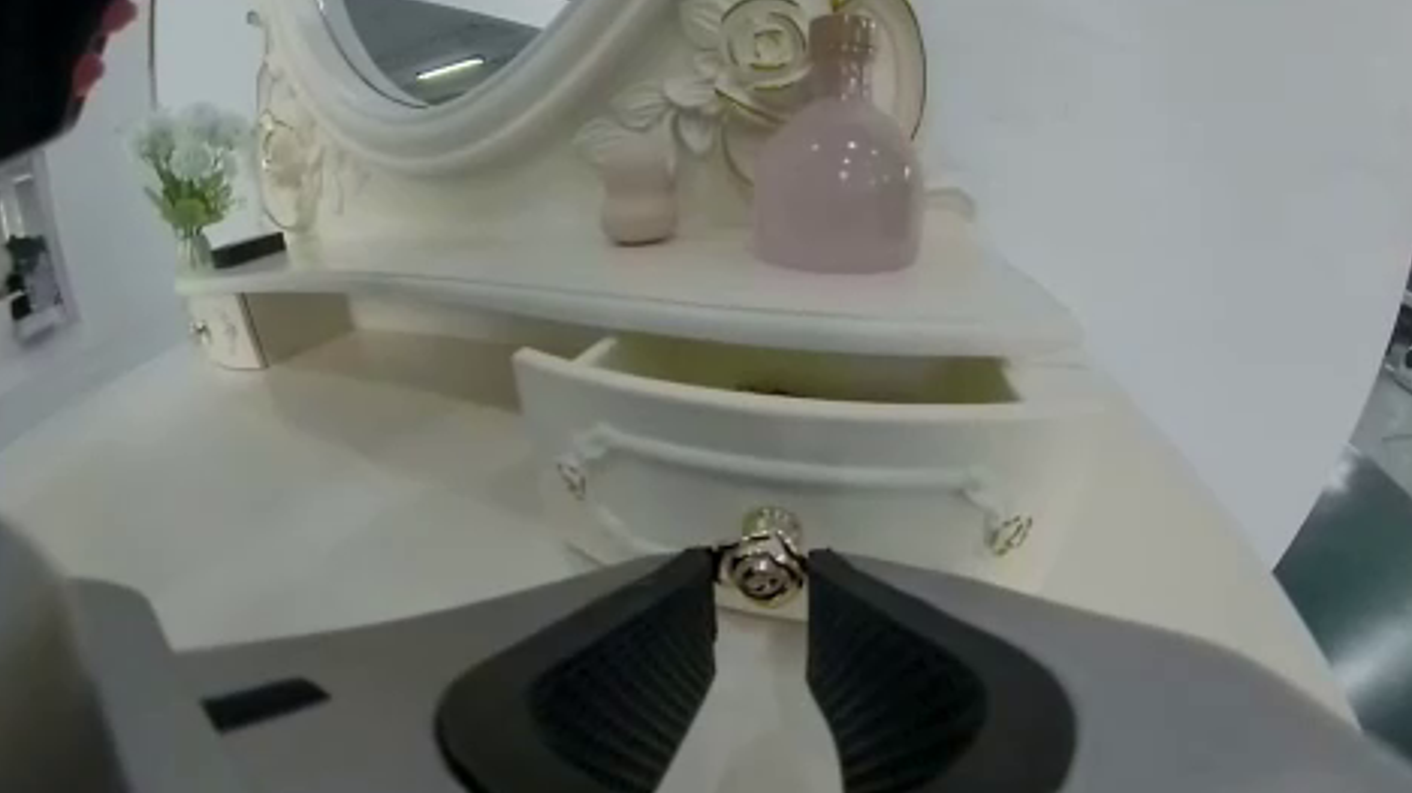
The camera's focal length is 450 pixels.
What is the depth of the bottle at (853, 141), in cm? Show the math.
True span ≈ 5.9 cm
Opposite edges: (767, 141), (909, 141)
Apparent span = 909 - 767 = 142 px
Distance = focal length · true span / apparent span = 450 · 5.9 / 142 = 18.7 cm
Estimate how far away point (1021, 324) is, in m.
0.131
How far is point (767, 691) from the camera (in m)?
0.113
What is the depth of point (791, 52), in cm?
20.7
